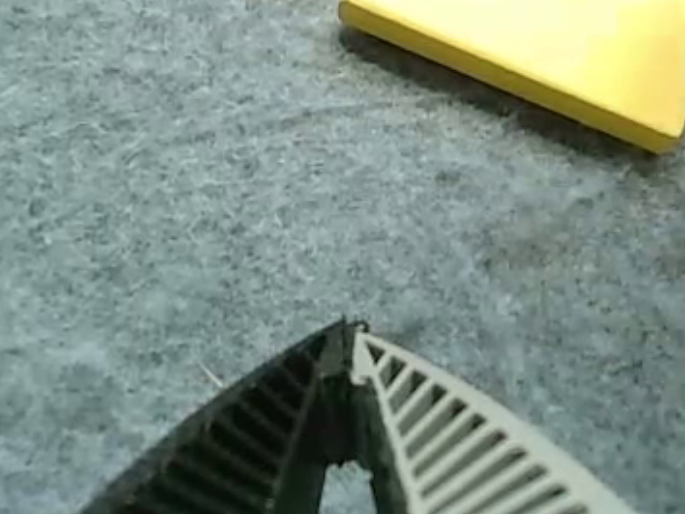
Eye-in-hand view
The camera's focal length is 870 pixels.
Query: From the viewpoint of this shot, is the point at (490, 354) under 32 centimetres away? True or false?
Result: True.
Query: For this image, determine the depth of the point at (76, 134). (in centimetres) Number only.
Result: 16.1
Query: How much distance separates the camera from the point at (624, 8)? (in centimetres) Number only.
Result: 16.2
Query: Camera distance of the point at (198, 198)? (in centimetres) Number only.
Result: 15.9
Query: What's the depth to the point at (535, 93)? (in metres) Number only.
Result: 0.160
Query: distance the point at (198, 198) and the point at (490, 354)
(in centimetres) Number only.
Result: 5.9
